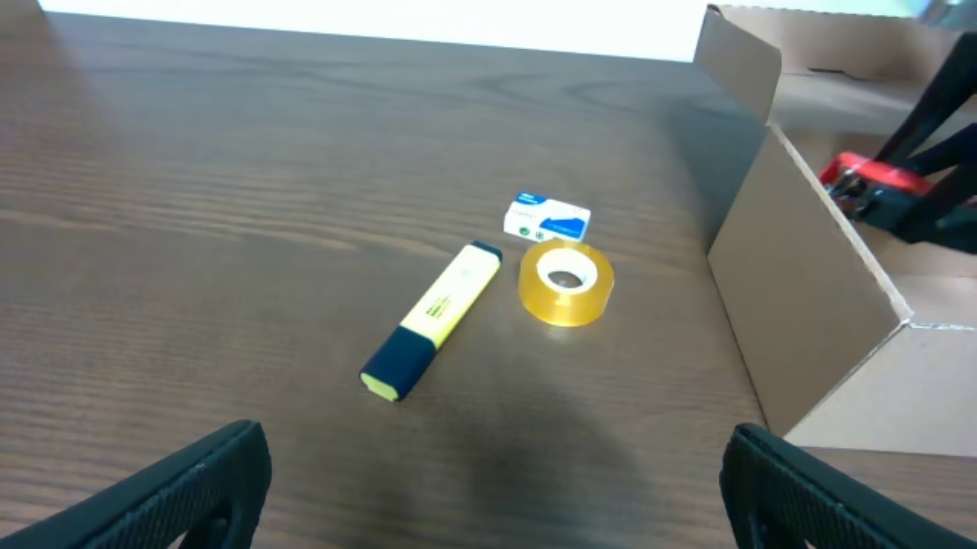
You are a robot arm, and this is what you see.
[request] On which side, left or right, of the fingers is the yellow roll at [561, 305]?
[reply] Right.
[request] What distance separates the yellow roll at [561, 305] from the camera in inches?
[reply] About 11.1 inches.
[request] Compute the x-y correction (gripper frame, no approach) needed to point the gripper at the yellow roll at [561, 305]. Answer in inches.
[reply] 1.5 inches right, then 2.7 inches down.
